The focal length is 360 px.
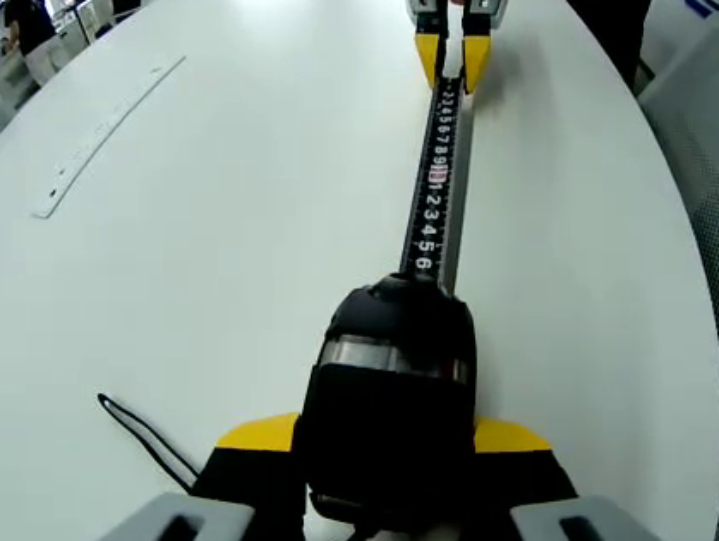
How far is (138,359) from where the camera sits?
184 mm

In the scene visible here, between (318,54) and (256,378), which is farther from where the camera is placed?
(318,54)

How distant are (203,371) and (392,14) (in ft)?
1.570

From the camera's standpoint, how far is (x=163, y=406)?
0.554ft

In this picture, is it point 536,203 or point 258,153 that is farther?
point 258,153

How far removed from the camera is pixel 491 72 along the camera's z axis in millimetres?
300

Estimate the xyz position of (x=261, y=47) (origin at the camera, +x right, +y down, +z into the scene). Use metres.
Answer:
(-0.131, -0.276, 0.382)

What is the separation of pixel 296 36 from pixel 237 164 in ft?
0.814

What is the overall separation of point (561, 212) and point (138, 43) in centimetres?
78.8

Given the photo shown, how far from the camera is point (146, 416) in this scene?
0.166 m

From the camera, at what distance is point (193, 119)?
0.308m

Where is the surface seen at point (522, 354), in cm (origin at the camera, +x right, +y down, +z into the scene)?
(8.0, 4.3, 16.5)

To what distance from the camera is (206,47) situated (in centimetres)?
41.8

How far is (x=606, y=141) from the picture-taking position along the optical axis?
0.781ft

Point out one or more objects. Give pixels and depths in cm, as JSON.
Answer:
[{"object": "black tape measure case", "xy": [392, 390], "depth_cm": 8.1}, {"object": "white power strip", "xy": [102, 138], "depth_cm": 32.7}]

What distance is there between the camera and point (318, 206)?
0.227 meters

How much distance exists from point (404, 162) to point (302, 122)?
98 mm

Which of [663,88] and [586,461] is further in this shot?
[663,88]
